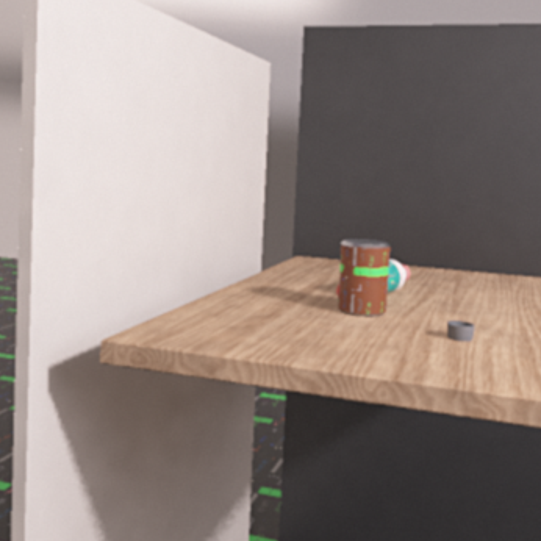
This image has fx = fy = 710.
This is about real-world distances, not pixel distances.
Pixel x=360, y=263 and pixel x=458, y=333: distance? 186 millimeters.
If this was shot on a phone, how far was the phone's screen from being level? 81°.
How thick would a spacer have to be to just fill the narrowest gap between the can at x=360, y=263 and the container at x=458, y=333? 128 millimeters.
